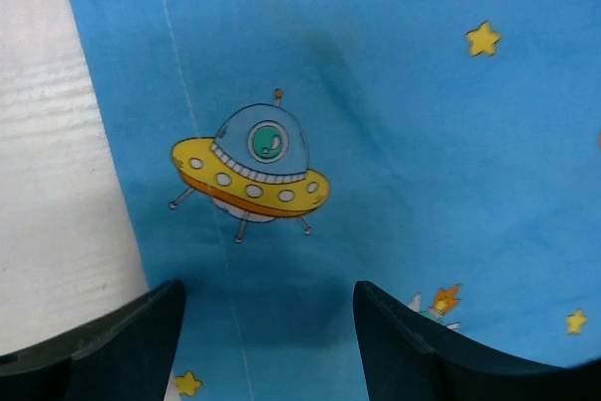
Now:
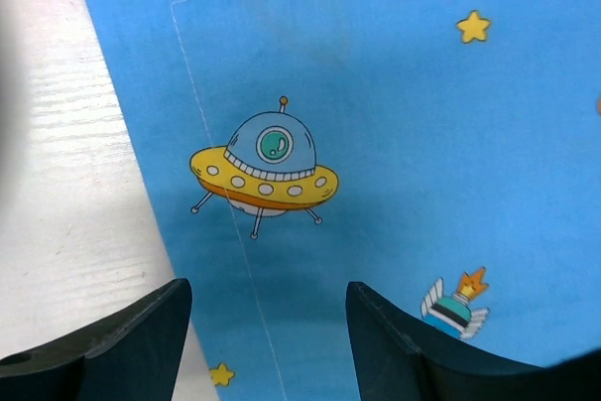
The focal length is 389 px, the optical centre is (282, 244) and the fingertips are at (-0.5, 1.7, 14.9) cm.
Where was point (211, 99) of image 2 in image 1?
[198, 83]
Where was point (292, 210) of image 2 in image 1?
[281, 218]
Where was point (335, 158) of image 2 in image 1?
[327, 162]
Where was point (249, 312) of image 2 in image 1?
[224, 321]
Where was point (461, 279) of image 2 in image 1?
[437, 294]
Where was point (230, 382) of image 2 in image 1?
[196, 392]
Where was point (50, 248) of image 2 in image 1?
out of view
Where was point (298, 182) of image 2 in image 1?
[289, 186]
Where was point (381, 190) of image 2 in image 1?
[370, 200]
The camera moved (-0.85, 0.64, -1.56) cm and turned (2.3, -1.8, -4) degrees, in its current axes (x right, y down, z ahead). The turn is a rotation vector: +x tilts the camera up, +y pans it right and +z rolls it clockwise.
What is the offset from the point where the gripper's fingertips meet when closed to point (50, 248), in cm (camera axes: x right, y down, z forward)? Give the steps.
Match in image 1: out of view, so can't triangulate
Estimated depth ~ 14.9 cm
Right of the camera = (x - centre x) * depth / focal length = (50 - 282) * 14.9 / 389 = -8.9 cm
Down from the camera = (y - centre y) * depth / focal length = (248 - 244) * 14.9 / 389 = 0.2 cm
From the fingertips = (right, down, depth) - fingertips = (-8.9, 0.2, 14.9) - (-0.5, 1.7, 14.9) = (-8.4, -1.5, 0.0) cm
If I closed now, would that point be between the fingertips? no
